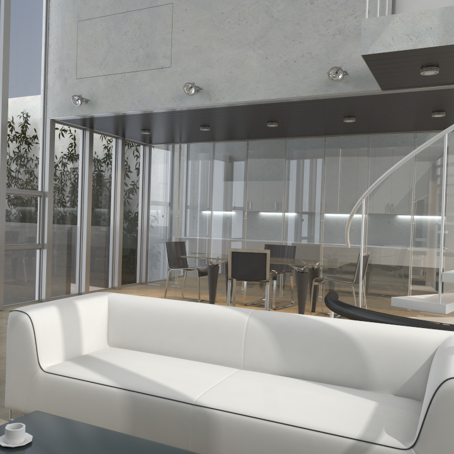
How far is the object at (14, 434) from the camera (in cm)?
205.5
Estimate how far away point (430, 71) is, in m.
4.689
